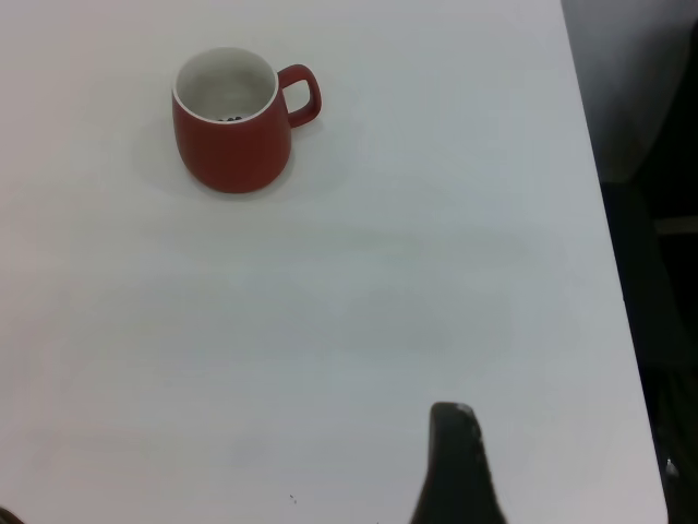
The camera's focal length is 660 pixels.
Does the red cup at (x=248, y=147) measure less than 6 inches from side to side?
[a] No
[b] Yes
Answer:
[b]
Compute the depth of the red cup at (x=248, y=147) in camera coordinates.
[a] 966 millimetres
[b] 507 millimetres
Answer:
[b]
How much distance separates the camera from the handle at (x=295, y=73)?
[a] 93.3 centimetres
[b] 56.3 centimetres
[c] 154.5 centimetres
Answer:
[b]
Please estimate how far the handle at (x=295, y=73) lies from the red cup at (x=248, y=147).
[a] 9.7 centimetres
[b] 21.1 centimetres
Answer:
[a]
